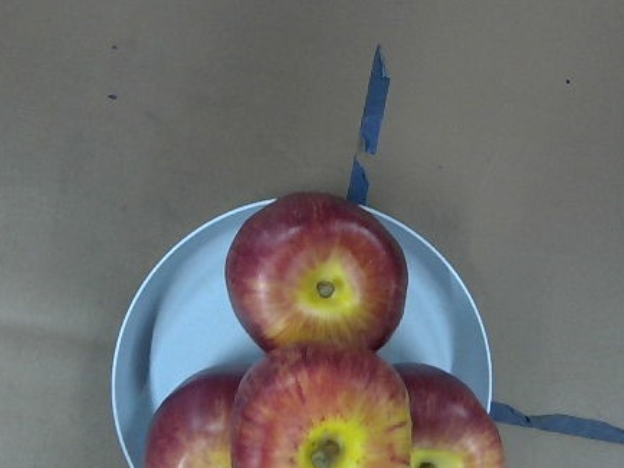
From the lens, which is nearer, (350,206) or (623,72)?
(350,206)

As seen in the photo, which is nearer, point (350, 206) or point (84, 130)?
point (350, 206)

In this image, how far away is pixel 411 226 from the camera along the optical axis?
337 millimetres

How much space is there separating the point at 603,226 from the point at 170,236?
0.725 ft

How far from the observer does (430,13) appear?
1.094 ft

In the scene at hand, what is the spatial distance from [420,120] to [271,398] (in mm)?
179

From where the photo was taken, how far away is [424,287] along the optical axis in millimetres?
332

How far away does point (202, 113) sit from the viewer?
330 mm

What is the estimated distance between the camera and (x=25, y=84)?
32.6 centimetres

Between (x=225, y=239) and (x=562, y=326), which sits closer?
(x=225, y=239)

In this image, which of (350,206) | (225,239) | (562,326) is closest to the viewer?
(350,206)

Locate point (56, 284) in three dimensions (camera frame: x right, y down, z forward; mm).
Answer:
(-126, 25, 330)

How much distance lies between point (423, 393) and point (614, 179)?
159 mm

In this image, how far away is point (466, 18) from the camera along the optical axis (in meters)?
0.334

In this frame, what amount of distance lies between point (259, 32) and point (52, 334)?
181 mm

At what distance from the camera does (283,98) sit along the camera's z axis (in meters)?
0.332

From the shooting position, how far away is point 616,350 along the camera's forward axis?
34.4 centimetres

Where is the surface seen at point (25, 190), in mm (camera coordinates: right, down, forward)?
(-140, -21, 328)

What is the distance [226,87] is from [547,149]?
0.541 ft

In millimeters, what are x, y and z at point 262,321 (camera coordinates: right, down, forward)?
(-20, 35, 265)

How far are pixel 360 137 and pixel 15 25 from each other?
0.176 metres

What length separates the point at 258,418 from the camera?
0.210m

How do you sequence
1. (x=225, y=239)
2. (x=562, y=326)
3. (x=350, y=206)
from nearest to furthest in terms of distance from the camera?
1. (x=350, y=206)
2. (x=225, y=239)
3. (x=562, y=326)
